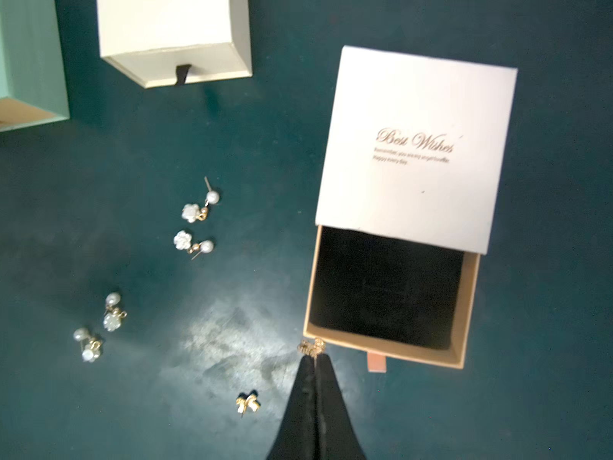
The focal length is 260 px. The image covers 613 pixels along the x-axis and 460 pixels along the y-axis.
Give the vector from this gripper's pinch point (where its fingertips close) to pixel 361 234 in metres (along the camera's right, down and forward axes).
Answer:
(0.034, -0.047, 0.064)

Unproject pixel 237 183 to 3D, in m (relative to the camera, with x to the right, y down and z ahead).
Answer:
(-0.050, -0.032, 0.186)

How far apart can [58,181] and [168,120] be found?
3.79 inches

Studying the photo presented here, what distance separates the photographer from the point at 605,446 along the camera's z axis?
0.169 metres

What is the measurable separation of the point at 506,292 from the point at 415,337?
7.2 cm

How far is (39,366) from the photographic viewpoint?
7.69 inches

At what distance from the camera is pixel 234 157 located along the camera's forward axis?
0.186 metres

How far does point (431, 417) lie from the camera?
0.177m

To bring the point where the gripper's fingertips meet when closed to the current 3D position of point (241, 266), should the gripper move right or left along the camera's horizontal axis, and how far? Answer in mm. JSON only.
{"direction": "left", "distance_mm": 47}

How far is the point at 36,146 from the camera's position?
19.6cm

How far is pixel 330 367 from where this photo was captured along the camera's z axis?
0.086 meters

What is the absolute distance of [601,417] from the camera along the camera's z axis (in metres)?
0.169

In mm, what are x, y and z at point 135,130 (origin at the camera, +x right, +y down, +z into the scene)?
(-128, -70, 191)

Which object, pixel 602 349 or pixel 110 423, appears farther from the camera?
pixel 110 423

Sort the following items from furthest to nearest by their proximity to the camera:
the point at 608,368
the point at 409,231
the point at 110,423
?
the point at 110,423 > the point at 608,368 > the point at 409,231

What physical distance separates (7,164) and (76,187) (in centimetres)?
6.0

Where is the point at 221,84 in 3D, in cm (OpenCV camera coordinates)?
(-6.2, -9.9, 18.7)

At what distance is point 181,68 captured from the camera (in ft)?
0.541

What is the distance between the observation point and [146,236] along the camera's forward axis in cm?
19.0

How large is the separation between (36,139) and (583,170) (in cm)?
39.2

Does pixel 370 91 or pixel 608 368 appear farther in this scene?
pixel 608 368

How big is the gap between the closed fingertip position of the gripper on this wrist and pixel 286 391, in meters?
0.105

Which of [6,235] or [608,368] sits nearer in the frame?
[608,368]

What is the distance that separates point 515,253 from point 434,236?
0.077 metres

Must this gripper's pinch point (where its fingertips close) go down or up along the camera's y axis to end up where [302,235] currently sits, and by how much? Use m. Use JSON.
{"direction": "up", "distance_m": 0.046}

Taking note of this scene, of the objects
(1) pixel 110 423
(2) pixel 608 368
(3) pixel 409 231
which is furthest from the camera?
(1) pixel 110 423

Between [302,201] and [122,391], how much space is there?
0.612 feet
